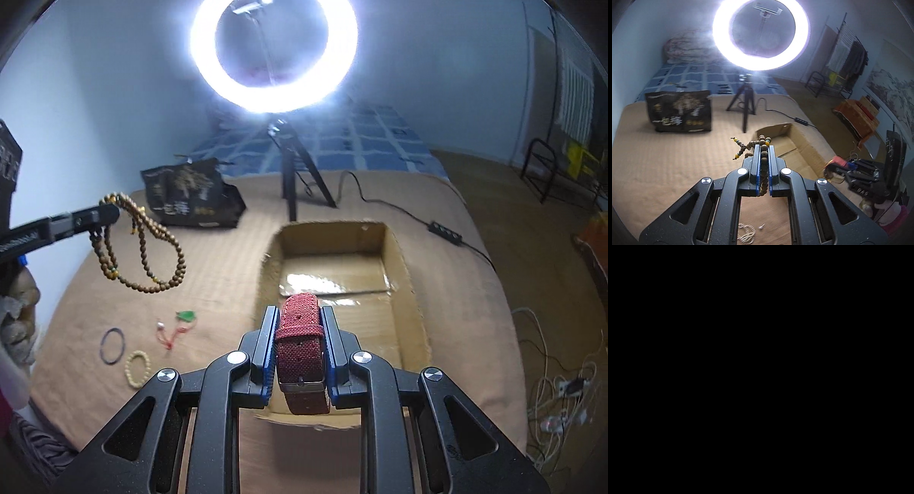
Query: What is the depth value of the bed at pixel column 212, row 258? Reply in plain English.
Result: From the lens, the bed at pixel column 212, row 258 is about 40.2 centimetres away.
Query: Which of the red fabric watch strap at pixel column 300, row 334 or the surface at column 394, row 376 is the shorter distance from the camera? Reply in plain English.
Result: Between the red fabric watch strap at pixel column 300, row 334 and the surface at column 394, row 376, the one more in the foreground is the surface at column 394, row 376.
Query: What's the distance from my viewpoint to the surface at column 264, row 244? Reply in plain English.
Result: The range from the camera to the surface at column 264, row 244 is 41.1 centimetres.
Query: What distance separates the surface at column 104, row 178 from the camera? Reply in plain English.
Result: From the lens, the surface at column 104, row 178 is about 51.6 centimetres away.
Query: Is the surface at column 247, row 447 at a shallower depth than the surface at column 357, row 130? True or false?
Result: true
